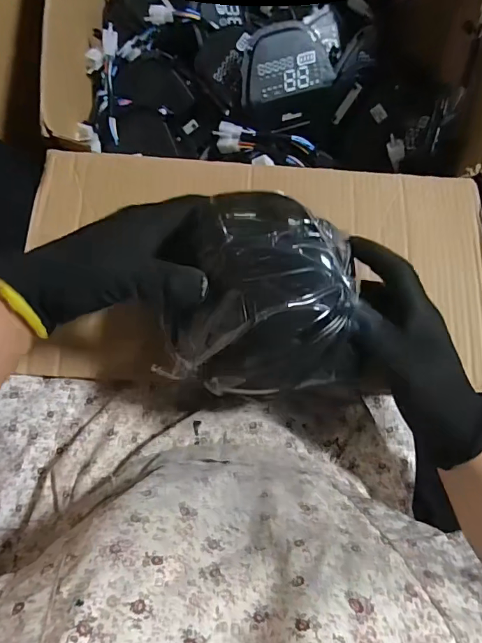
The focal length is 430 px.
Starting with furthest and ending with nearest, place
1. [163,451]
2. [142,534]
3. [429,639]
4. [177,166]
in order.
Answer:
[177,166] → [163,451] → [142,534] → [429,639]

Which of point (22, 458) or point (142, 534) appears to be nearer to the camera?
point (142, 534)

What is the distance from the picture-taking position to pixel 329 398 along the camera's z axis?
1.277ft

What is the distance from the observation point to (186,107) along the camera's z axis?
576 millimetres

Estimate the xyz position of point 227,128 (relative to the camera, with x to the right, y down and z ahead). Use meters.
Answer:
(-0.019, -0.263, 0.581)

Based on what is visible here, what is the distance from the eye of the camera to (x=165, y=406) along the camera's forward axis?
0.372 metres

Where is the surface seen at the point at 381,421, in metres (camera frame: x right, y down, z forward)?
(0.129, 0.092, 0.392)

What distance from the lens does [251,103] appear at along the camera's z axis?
21.58 inches

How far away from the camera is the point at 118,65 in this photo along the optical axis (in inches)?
21.65

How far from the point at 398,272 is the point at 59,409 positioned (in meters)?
0.295

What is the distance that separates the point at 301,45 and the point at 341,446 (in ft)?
1.611

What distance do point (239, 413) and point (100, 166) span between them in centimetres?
26.4

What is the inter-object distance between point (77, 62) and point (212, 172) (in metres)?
0.280

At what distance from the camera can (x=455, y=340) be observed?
1.273ft

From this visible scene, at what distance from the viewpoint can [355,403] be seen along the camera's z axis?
0.385m

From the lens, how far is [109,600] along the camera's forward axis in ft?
0.593

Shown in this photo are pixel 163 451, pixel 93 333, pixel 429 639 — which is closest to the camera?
pixel 429 639

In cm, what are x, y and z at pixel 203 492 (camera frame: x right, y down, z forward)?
(-2.3, 10.4, 25.9)

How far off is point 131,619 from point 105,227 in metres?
0.216

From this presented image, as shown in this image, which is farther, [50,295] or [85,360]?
[85,360]

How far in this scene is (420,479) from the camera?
0.389 m

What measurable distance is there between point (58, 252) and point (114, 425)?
0.483ft

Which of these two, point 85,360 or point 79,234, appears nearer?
point 79,234
